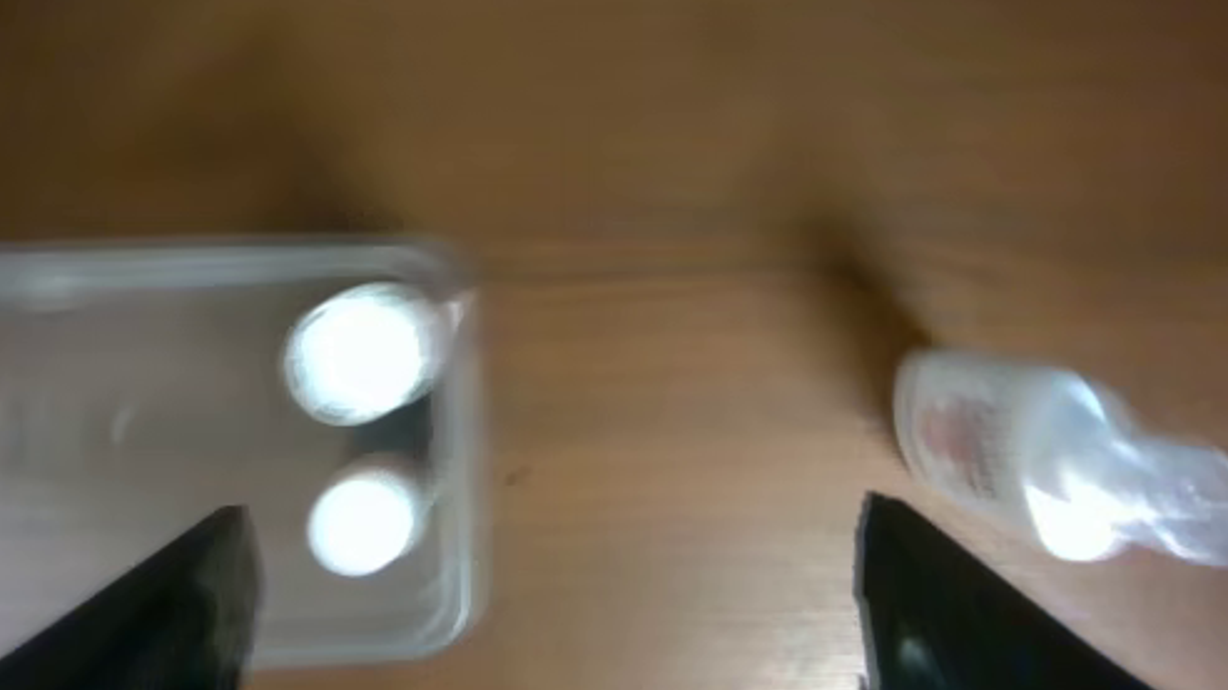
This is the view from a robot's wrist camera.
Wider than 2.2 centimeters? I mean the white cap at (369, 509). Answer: Yes
